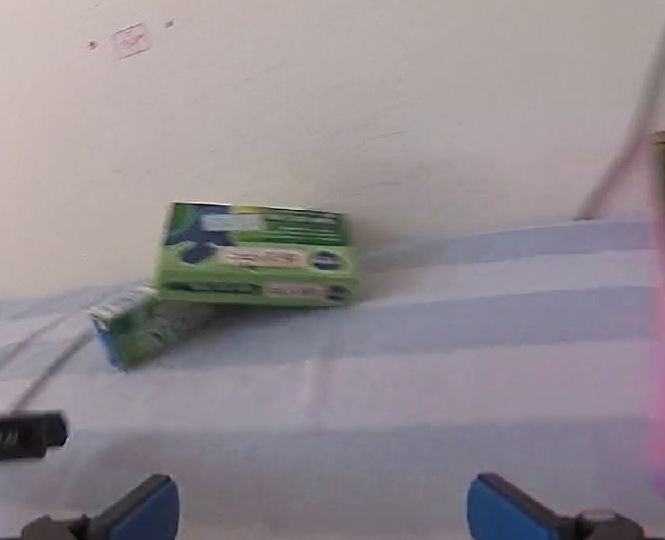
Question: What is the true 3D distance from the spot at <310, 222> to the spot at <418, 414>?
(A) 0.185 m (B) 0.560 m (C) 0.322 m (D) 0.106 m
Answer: A

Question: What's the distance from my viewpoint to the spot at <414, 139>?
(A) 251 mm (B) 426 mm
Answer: B

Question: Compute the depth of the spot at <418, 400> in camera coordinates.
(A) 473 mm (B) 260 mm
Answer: B

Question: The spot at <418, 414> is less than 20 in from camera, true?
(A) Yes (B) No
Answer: A

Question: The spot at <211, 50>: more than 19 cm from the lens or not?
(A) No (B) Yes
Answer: B

